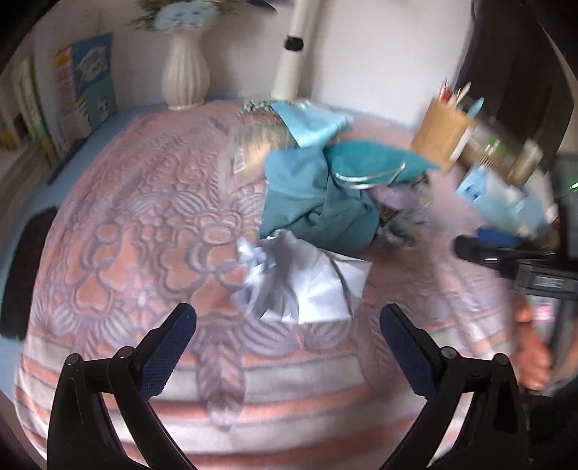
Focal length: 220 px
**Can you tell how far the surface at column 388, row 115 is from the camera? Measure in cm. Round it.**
47

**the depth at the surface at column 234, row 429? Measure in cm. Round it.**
8

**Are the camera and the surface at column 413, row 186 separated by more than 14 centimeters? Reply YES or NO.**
YES

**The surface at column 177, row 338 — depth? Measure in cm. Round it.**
8

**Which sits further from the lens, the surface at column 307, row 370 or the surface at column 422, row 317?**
surface at column 422, row 317

